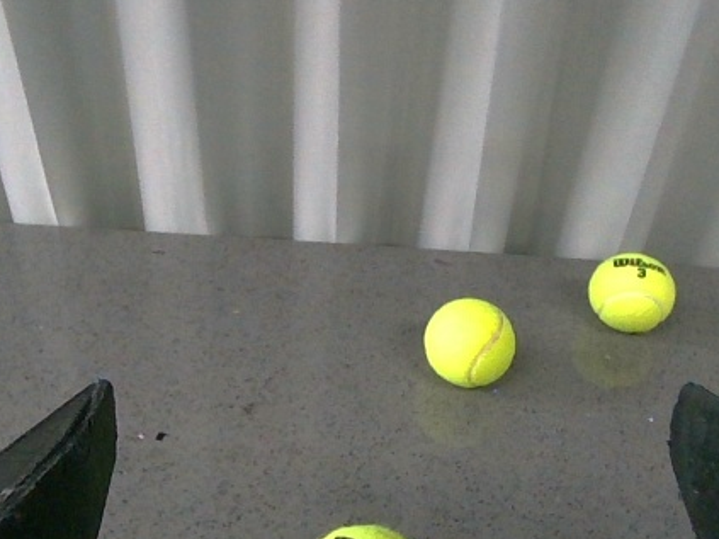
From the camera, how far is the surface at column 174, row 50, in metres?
Around 0.589 metres.
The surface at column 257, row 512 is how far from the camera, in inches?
About 15.8 inches from the camera.
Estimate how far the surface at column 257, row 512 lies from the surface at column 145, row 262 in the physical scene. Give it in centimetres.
roughly 32.2 centimetres
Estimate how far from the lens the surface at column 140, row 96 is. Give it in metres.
Somewhere near 0.618 metres.
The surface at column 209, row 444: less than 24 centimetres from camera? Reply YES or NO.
NO
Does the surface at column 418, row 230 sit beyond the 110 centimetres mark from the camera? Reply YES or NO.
NO
